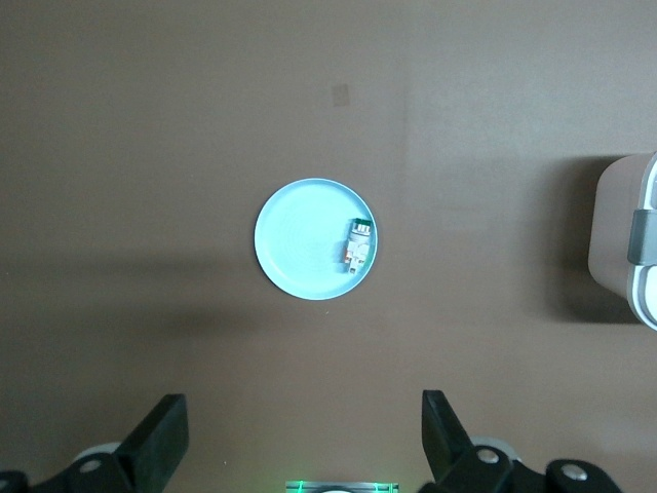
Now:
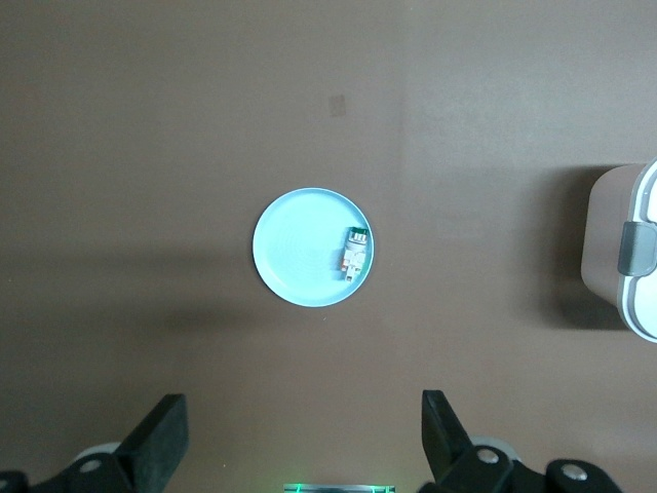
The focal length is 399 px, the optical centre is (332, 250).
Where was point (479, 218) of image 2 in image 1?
[485, 209]
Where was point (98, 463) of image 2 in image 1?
on the gripper
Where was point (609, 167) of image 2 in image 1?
[617, 157]
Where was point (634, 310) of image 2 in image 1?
[645, 301]
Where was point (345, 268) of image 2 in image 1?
[348, 260]
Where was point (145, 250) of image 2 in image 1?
[144, 242]
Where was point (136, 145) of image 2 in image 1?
[135, 135]
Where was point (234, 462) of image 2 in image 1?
[235, 459]
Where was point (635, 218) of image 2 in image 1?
[646, 206]
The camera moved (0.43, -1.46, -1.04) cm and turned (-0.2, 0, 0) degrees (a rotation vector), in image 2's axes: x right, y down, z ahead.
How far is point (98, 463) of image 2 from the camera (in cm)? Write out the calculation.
Match in image 1: it moves with the camera, so can't triangulate
Depth ~ 10.3 cm
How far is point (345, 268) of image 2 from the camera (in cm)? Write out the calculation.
Match in image 1: (348, 260)
Lens distortion: small
Without the rotation = (348, 260) rotated by (0.2, 0, 0) degrees = (348, 259)
Shift in y = 259 - 268 = -9 px, too small to triangulate
Depth ~ 59.6 cm
